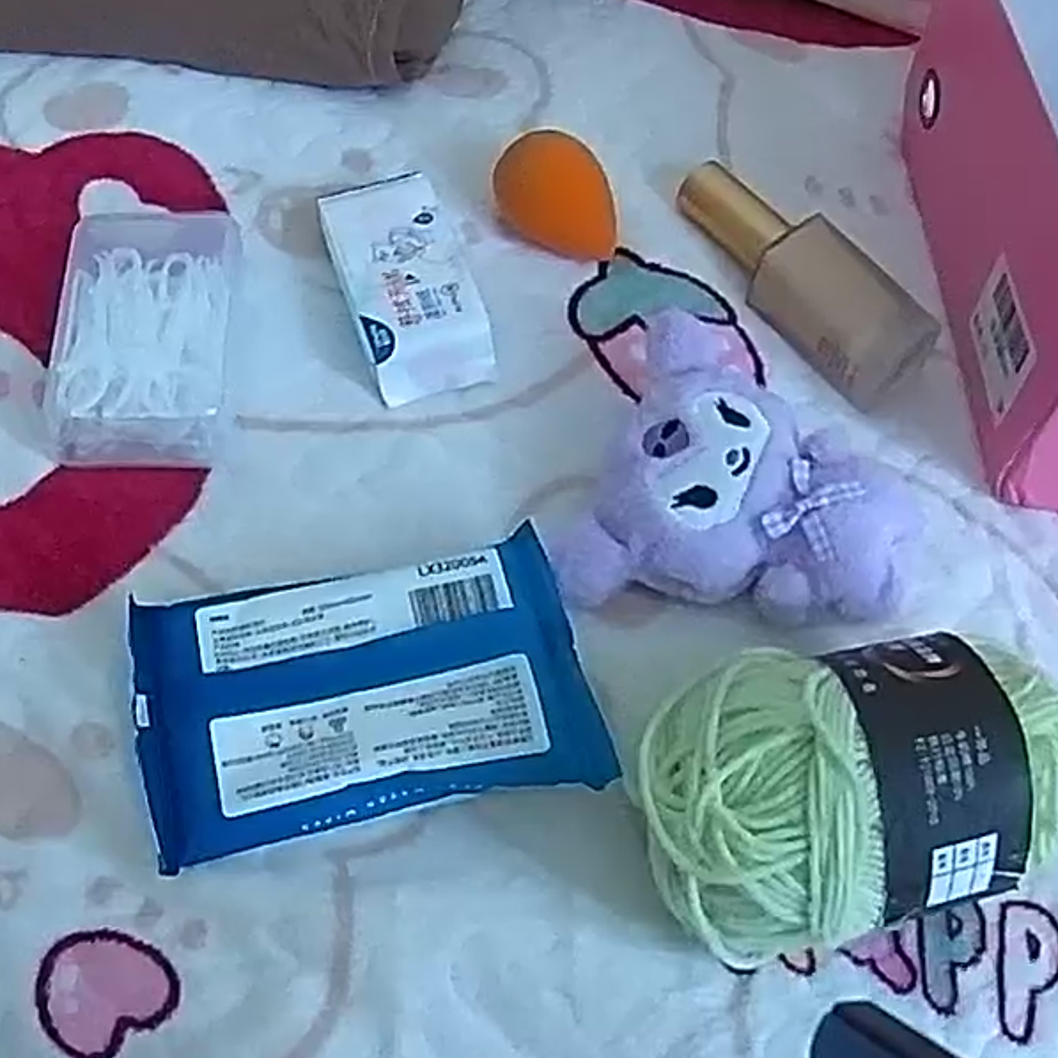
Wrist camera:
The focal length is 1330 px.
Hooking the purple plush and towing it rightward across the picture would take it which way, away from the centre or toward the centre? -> away from the centre
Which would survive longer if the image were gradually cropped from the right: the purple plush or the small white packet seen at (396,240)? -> the small white packet
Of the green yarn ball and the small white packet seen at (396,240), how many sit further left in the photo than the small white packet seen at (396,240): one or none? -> none
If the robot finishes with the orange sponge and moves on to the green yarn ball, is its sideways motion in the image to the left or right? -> right
